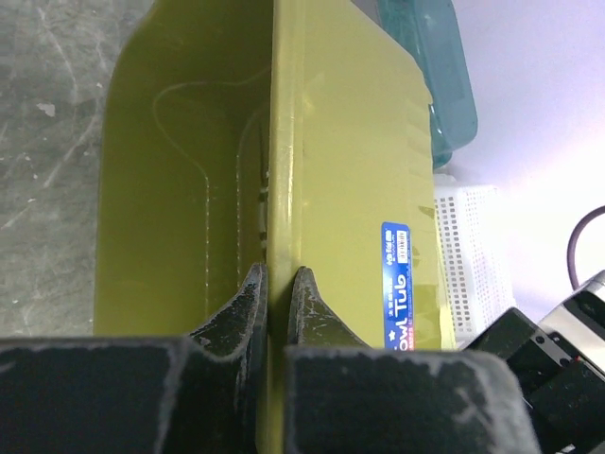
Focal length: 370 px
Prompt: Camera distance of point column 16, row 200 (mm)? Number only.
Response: 302

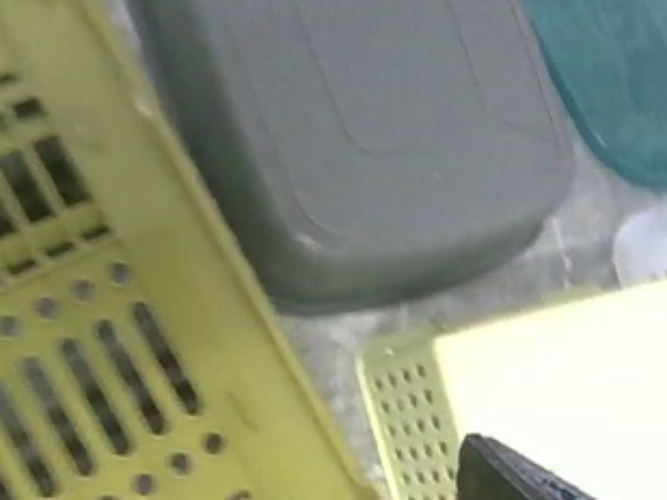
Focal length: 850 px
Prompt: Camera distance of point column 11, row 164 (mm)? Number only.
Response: 326

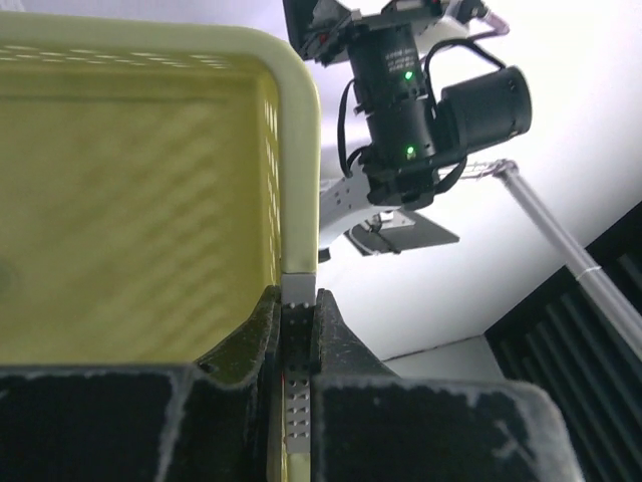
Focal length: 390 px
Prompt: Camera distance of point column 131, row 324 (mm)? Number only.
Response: 188

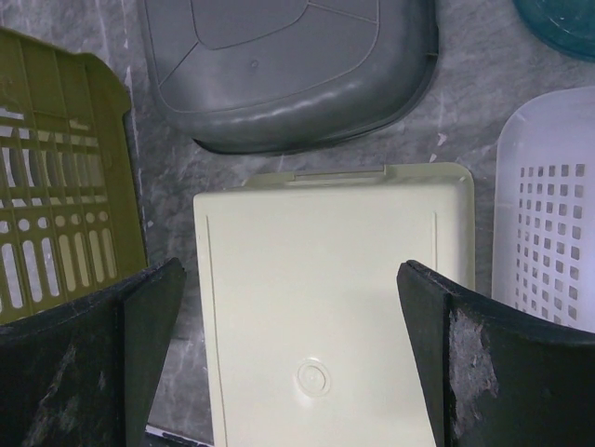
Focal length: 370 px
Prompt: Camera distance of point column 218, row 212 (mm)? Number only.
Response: 274

